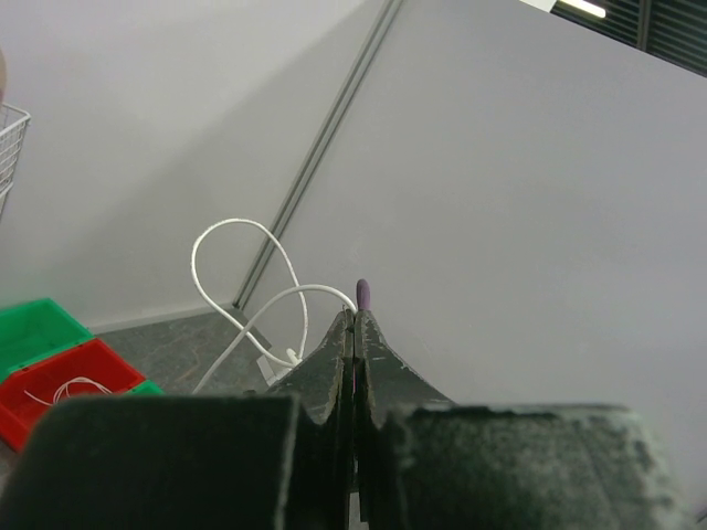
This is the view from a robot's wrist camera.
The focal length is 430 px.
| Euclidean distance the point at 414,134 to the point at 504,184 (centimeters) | 22.5 |
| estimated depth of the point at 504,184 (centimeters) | 84.0 |
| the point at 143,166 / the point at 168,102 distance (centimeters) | 12.0 |
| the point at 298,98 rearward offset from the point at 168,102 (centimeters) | 20.8 |
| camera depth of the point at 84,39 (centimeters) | 56.7 |
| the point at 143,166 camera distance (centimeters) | 74.4 |
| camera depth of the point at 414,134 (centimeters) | 93.1 |
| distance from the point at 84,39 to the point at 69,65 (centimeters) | 4.1 |
